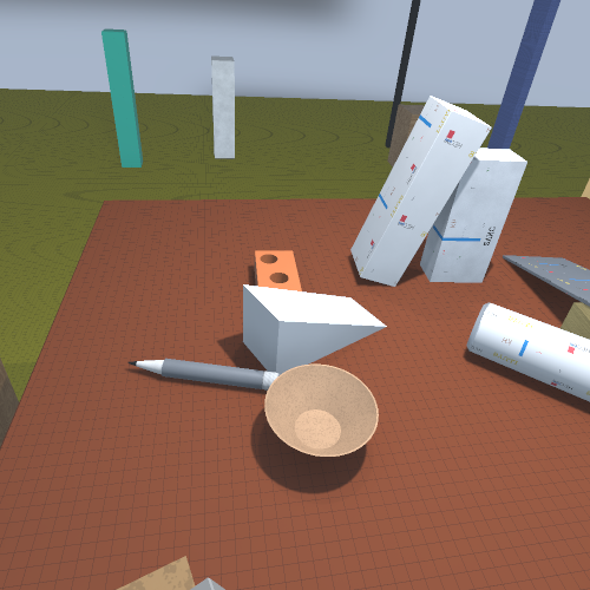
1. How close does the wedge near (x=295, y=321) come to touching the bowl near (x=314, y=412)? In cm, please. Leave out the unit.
2.1
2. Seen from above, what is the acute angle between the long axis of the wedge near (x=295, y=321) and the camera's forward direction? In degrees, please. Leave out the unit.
51
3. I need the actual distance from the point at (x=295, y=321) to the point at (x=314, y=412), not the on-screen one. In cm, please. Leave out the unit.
7.9
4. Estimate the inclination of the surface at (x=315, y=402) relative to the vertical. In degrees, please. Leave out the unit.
44
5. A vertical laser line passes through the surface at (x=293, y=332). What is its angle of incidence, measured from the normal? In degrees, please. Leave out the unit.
90
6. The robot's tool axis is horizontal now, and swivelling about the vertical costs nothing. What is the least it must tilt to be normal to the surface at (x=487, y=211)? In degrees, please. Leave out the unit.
0
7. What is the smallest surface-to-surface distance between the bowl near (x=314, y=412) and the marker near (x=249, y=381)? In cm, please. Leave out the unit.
1.7
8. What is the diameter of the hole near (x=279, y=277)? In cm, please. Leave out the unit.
2.2
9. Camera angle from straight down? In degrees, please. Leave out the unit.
53
